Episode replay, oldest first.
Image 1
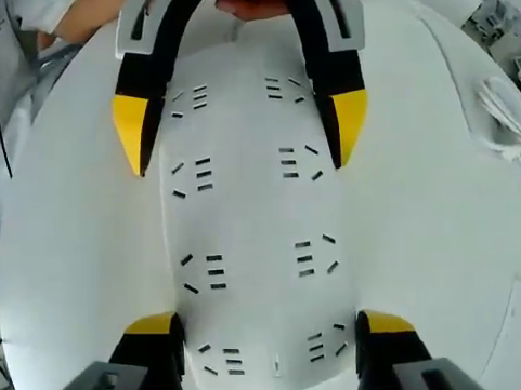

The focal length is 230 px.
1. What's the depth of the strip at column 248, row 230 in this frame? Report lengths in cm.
~10 centimeters
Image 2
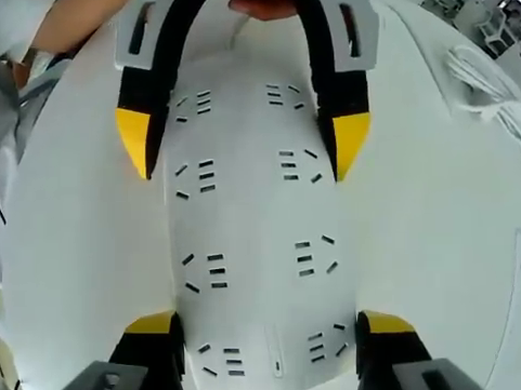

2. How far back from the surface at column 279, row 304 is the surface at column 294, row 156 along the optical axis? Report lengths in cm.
~2 centimeters
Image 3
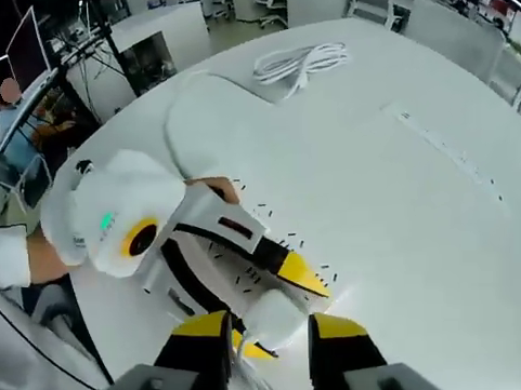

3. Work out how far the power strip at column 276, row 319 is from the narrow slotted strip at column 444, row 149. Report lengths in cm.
~36 centimeters
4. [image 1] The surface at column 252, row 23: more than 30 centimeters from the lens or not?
no
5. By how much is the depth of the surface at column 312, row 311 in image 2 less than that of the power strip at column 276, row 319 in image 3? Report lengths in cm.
4 centimeters
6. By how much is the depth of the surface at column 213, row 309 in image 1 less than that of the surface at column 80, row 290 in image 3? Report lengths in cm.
14 centimeters
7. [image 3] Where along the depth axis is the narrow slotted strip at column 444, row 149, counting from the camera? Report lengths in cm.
~28 centimeters
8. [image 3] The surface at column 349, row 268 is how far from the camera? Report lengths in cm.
~21 centimeters
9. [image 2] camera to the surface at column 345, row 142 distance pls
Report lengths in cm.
~11 centimeters
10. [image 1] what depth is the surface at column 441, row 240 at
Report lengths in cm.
~13 centimeters
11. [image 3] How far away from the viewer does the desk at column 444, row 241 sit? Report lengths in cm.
~21 centimeters
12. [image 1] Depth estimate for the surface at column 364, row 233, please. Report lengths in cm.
~13 centimeters
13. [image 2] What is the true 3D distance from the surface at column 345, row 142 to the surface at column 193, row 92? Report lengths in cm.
~9 centimeters
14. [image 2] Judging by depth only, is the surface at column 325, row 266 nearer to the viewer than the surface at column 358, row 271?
yes
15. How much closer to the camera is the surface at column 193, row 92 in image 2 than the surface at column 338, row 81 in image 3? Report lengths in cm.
27 centimeters
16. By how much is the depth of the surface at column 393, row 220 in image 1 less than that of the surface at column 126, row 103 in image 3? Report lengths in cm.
140 centimeters
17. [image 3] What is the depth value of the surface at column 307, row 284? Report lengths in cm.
~15 centimeters
